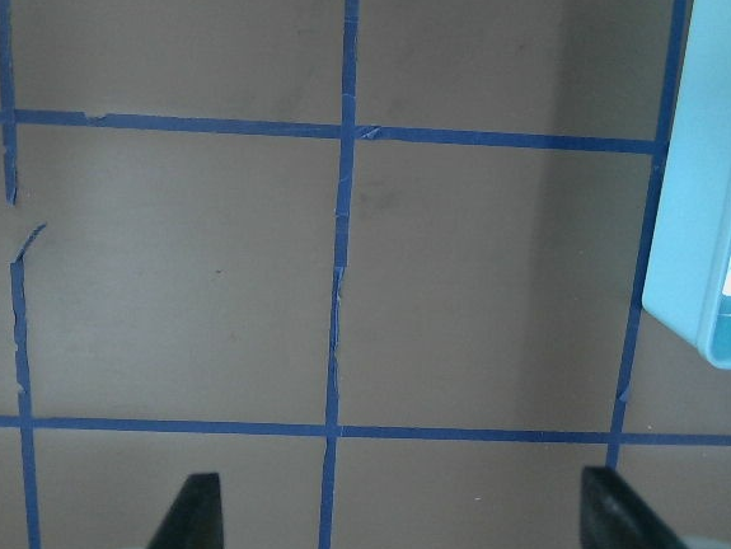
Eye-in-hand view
Prompt: How far into the scene is point (493, 247), counting from the camera?
Response: about 0.462 metres

Prompt: What's the distance from my viewpoint to point (506, 408)?
Response: about 0.492 metres

Prompt: Which is closer to the camera if you compare point (174, 422) and point (176, 547)?
Response: point (176, 547)

Prompt: What distance is there between point (176, 27) and point (174, 422)?
Response: about 0.304 metres

